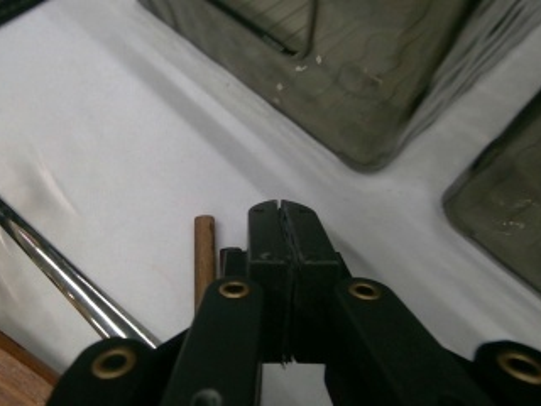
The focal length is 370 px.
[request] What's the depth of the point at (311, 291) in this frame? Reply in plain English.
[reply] The range from the camera to the point at (311, 291) is 7 cm.
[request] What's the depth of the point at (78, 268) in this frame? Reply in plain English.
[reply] The range from the camera to the point at (78, 268) is 12 cm.
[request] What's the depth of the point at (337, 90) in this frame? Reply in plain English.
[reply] The range from the camera to the point at (337, 90) is 11 cm.
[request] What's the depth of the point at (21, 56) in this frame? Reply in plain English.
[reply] The range from the camera to the point at (21, 56) is 16 cm.
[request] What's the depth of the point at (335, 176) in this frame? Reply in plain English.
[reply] The range from the camera to the point at (335, 176) is 13 cm.
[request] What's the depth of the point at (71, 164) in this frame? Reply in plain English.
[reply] The range from the camera to the point at (71, 164) is 13 cm.
